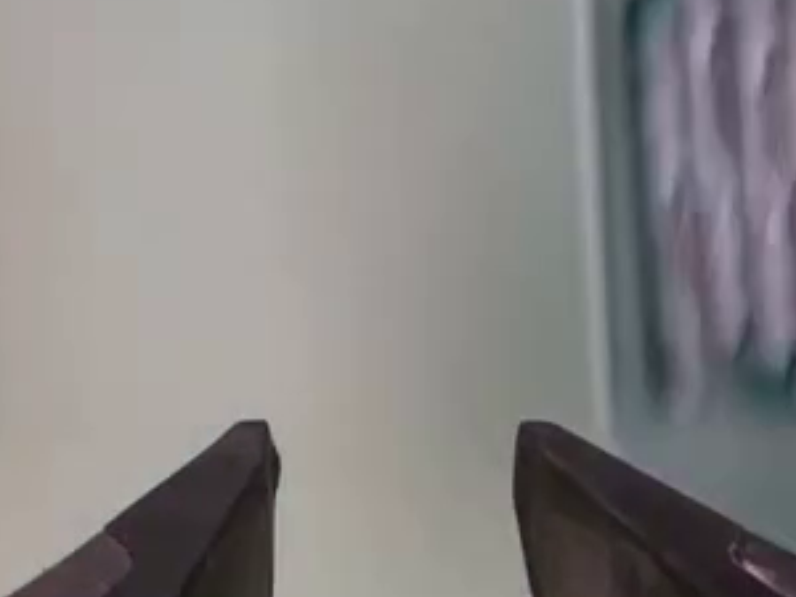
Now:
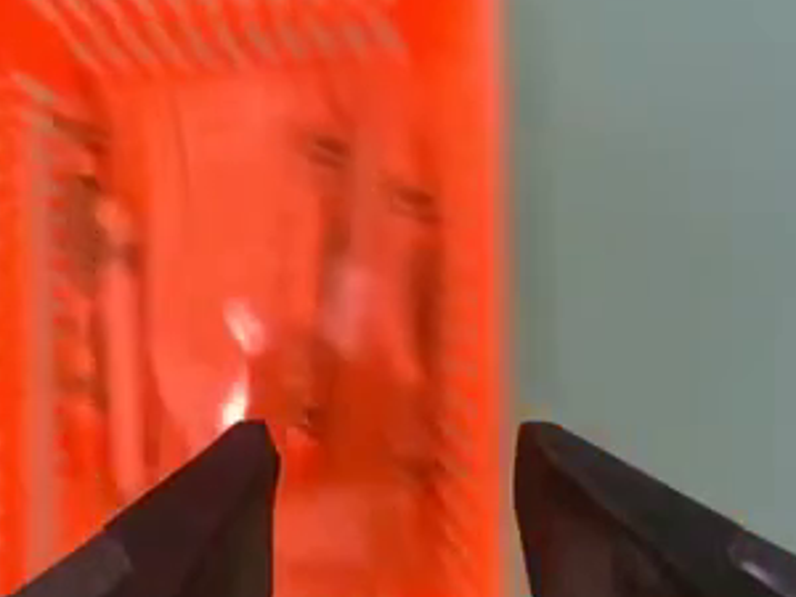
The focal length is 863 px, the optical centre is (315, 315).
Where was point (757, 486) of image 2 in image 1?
[81, 443]
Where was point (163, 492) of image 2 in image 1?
on the gripper
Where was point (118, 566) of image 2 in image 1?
on the gripper
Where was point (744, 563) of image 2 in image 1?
on the gripper
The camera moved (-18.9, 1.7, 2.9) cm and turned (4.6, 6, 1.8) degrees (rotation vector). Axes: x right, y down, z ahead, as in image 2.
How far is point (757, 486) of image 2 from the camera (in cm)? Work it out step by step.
Same point in image 1: (81, 443)
Lens distortion: small
Corrected for the turn = (81, 443) rotated by (-4.6, -6, -1.8) degrees = (-18, 530)
Disparity in x = -18 − 757 = -775 px
Pixels from centre = -18 − 315 = -333 px
Depth = (focal length × move right − pixels from centre × move ahead) ÷ disparity = (863 × (-18.9) − (-333) × 2.9) ÷ (-775) = (-16310.7 − (-965.7)) ÷ (-775) = -15345 ÷ (-775) = 19.8 cm
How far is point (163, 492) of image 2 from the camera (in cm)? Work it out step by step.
Same point in image 1: it moves with the camera, so can't triangulate
Depth ≈ 8.4 cm
